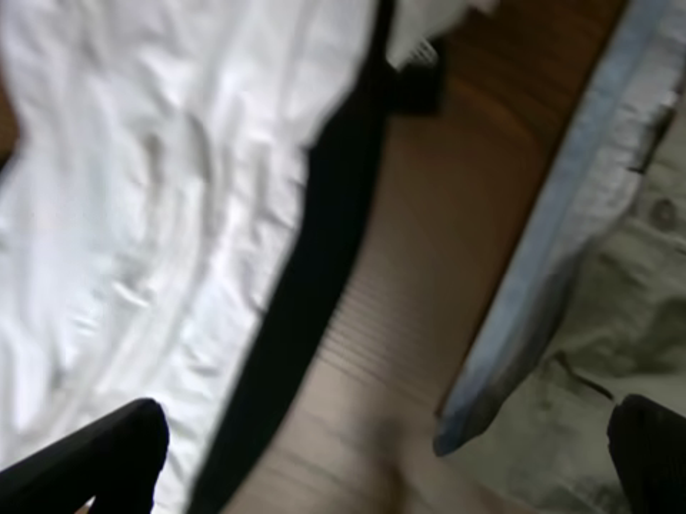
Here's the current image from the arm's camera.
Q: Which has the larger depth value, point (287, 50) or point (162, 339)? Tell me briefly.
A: For point (287, 50) versus point (162, 339), the deeper object is point (162, 339).
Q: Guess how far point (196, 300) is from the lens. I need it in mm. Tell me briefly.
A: The range from the camera to point (196, 300) is 293mm.
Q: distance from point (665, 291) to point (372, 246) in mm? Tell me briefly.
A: Going straight from point (665, 291) to point (372, 246) covers 182mm.
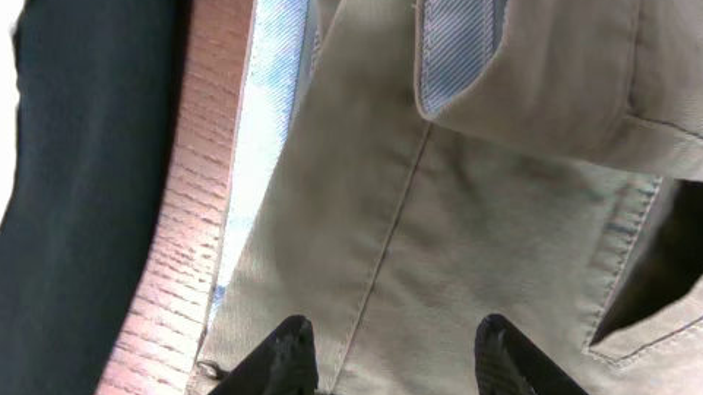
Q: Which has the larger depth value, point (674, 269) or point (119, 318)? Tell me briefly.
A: For point (674, 269) versus point (119, 318), the deeper object is point (119, 318).
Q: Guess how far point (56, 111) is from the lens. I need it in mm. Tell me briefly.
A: The range from the camera to point (56, 111) is 142mm.
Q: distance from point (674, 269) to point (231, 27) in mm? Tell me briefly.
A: Going straight from point (674, 269) to point (231, 27) covers 145mm.
